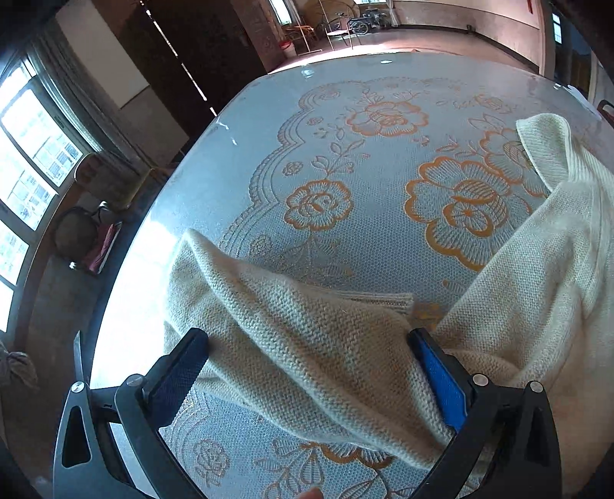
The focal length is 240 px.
Q: If I'm looking through this camera, how far away is point (253, 412)? Report lengths in m.
A: 0.126 meters from the camera.
Q: distance camera point (422, 107)
Report lengths in m.
A: I'd say 0.219 meters.
Q: How far do you reckon the bench at (345, 230) is from the cream knit sweater at (307, 338)? Report lengths in m.
A: I get 0.094 meters.
